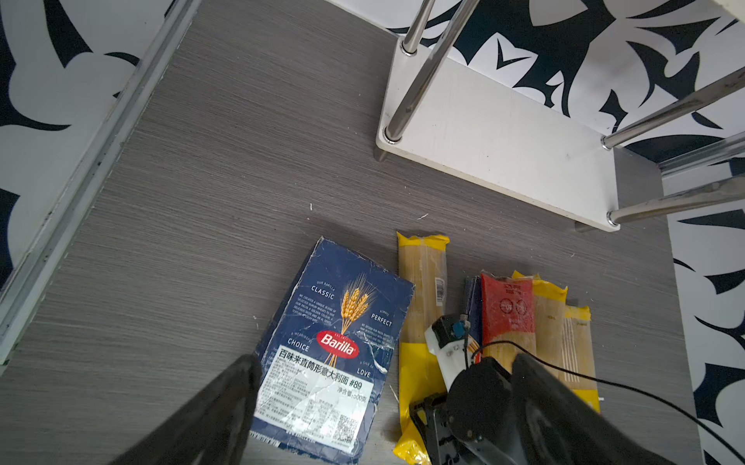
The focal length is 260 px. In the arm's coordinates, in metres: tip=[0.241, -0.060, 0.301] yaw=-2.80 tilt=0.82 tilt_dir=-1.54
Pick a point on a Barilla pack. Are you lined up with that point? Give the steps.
Barilla pack: pixel (324, 351)
Spot straight below the gripper: (320, 329)
Error right in the image: about 0.006 m
Error up in the image: about -0.021 m
Image right, in the arm's axes = (cos(yaw), sin(yaw)) = (cos(-2.80), sin(-2.80)) = (-0.942, -0.335)
Image up, in the arm's axes = (-sin(yaw), cos(yaw)) = (0.335, -0.942)
Move = error right * image right + error up * image up = 0.006 * (-0.942, -0.335) + (-0.021) * (0.335, -0.942) = (-0.013, 0.018) m
Goal = tip + move = (0.241, -0.060) + (-0.013, 0.018) = (0.228, -0.042) m
Length of the move = sqrt((-0.013)^2 + 0.018^2) = 0.022 m
Lined up (within 0.02 m)? 0.022 >= 0.02, so no
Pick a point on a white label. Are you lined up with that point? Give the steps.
White label: pixel (314, 399)
Spot straight below the gripper: (320, 329)
Error right in the image: about -0.002 m
Error up in the image: about -0.063 m
Image right, in the arm's axes = (cos(yaw), sin(yaw)) = (cos(-2.80), sin(-2.80)) = (-0.942, -0.335)
Image up, in the arm's axes = (-sin(yaw), cos(yaw)) = (0.335, -0.942)
Move = error right * image right + error up * image up = -0.002 * (-0.942, -0.335) + (-0.063) * (0.335, -0.942) = (-0.019, 0.060) m
Goal = tip + move = (0.241, -0.060) + (-0.019, 0.060) = (0.222, 0.000) m
Length of the move = sqrt((-0.019)^2 + 0.060^2) = 0.063 m
Lined up (within 0.02 m)? 0.063 >= 0.02, so no
